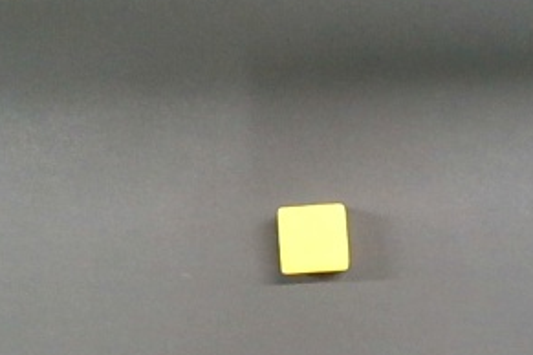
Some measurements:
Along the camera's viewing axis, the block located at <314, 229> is 0.52 meters out.
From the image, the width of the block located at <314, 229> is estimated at 0.05 meters.
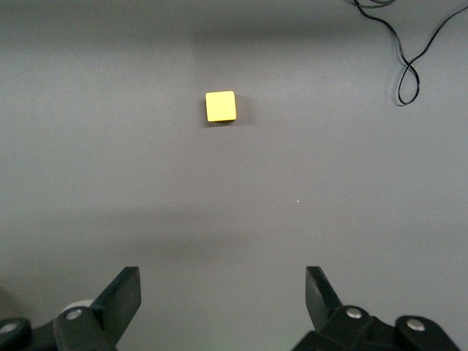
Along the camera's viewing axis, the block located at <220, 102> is 0.50 meters out.
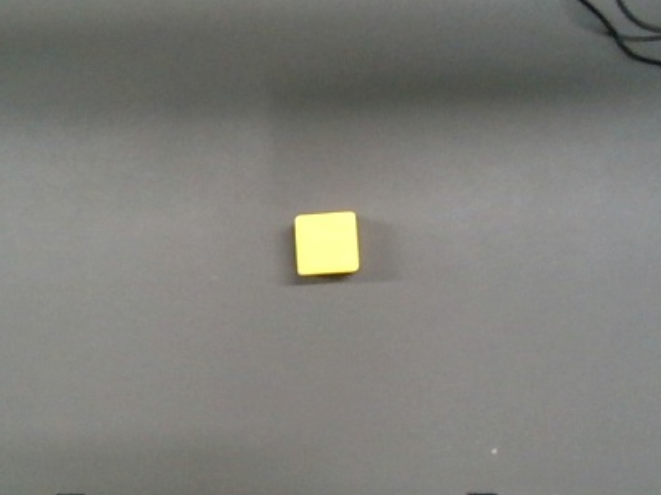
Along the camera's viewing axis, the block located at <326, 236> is 0.54 meters out.
